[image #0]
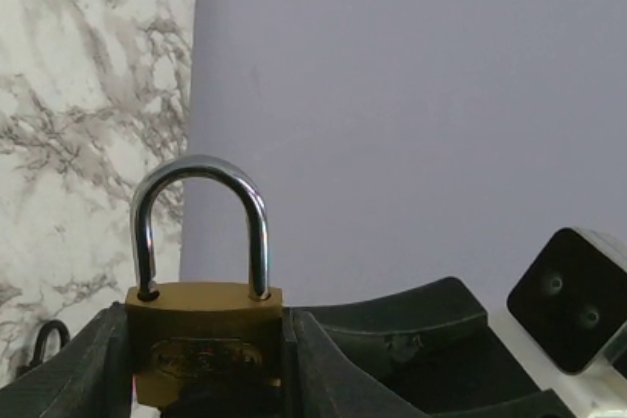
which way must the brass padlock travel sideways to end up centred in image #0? right
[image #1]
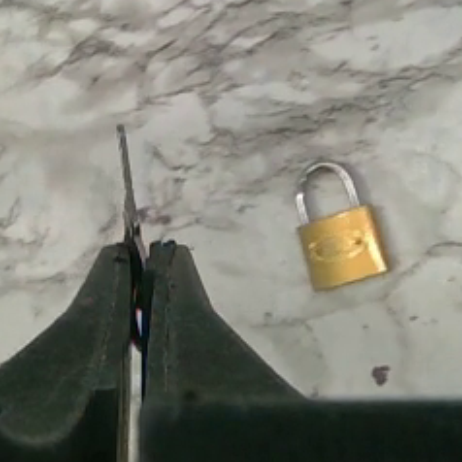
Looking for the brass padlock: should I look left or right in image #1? right
